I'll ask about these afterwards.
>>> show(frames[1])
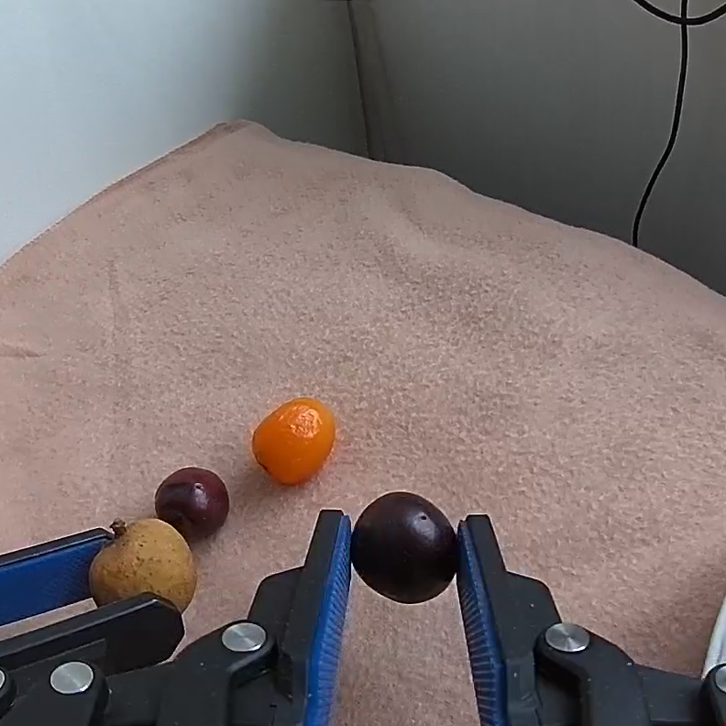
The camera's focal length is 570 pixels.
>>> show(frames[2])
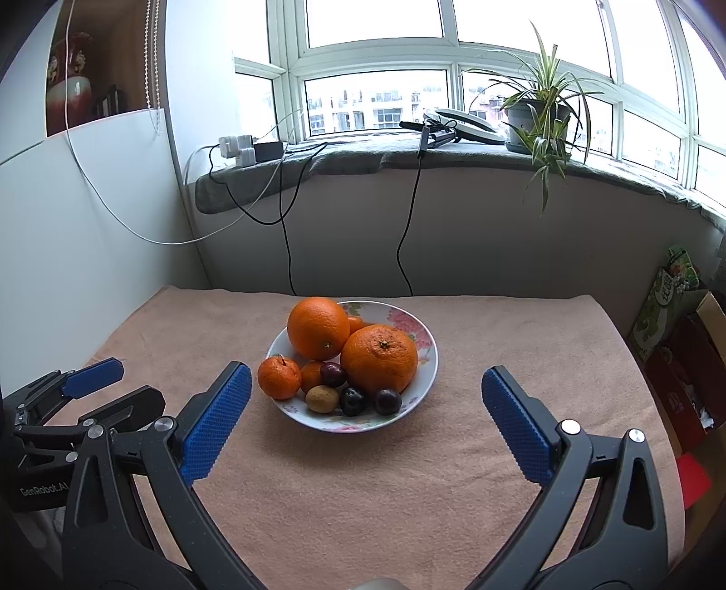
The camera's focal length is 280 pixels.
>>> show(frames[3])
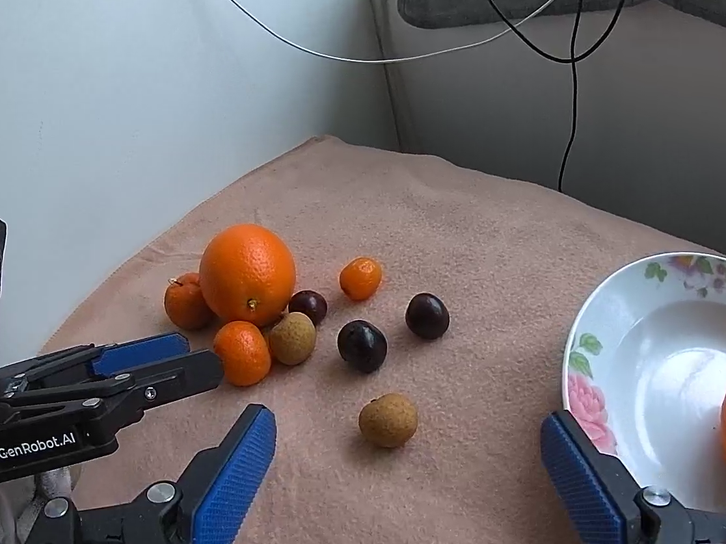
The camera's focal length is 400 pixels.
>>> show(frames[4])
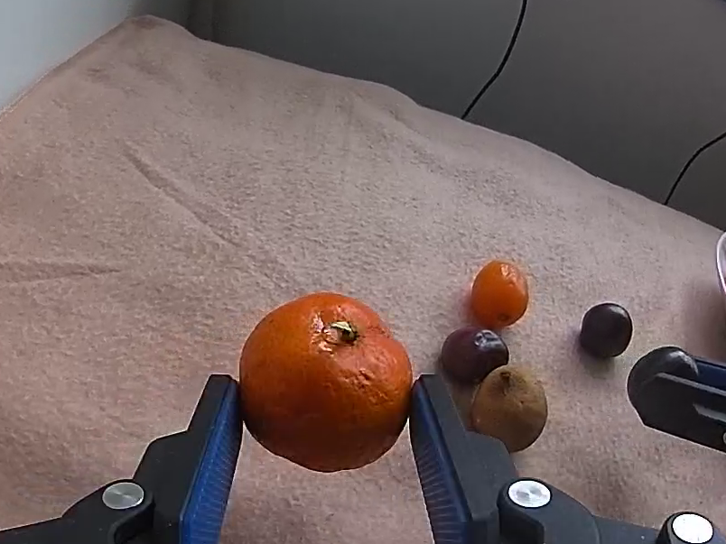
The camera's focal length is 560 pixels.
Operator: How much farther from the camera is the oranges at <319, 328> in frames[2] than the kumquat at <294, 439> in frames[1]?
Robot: 8.7 cm
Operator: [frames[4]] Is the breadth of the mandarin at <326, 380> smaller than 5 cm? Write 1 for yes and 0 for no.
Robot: 1
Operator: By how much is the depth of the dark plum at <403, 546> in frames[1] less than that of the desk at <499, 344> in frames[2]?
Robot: 19.3 cm
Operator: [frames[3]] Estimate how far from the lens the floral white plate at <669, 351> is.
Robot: 17.9 cm
